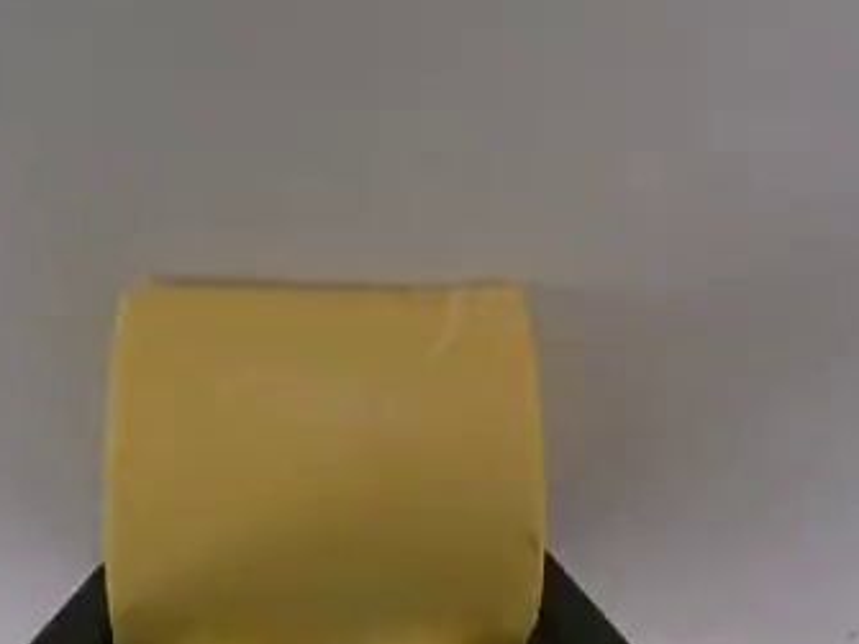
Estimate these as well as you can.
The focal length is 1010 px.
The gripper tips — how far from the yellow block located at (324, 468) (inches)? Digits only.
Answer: 1.1
